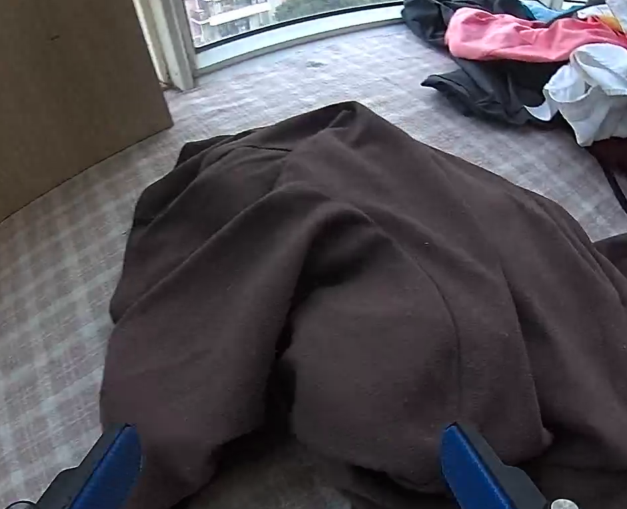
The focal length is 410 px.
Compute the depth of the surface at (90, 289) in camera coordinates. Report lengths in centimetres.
It's 31.3cm away.

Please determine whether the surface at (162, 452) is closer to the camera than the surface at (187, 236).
Yes.

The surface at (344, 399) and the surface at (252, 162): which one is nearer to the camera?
It looks like the surface at (344, 399) is nearer.

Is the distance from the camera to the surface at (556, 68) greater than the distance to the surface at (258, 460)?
Yes.

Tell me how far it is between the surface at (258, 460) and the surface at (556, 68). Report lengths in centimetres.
Estimated: 52.7cm.

